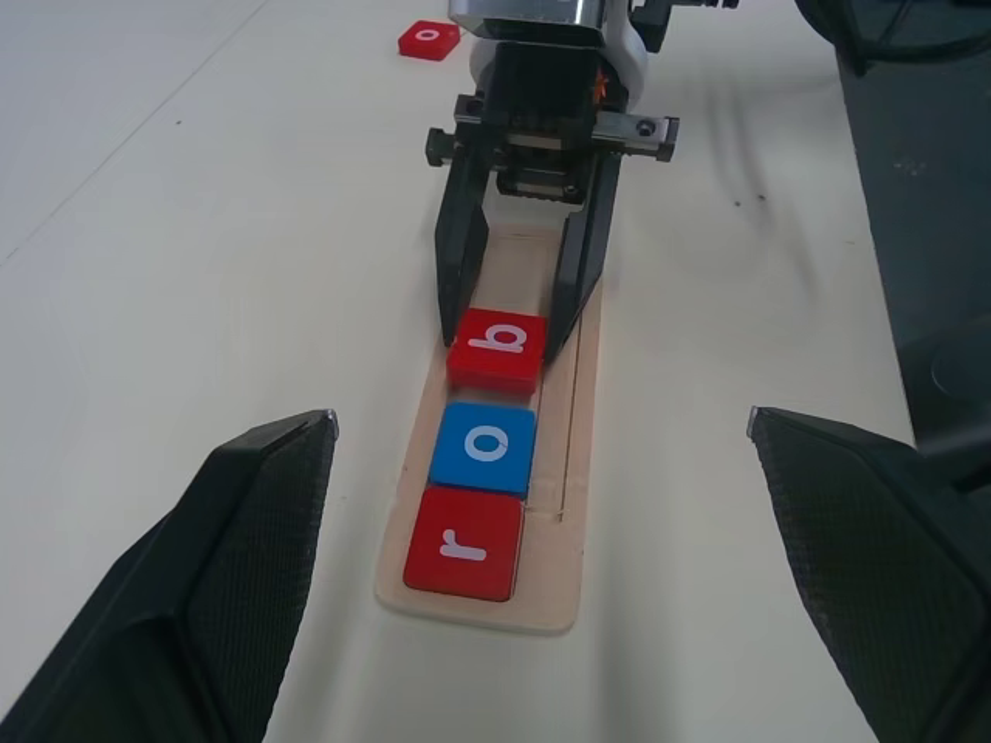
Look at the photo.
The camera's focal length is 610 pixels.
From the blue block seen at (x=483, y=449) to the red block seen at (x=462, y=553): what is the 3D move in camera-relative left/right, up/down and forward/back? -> Left 0.6 cm, then down 3.1 cm, then back 1.7 cm.
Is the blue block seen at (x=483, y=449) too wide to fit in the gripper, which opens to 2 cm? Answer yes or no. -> Yes.
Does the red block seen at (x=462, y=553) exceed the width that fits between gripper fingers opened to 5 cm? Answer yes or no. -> No.
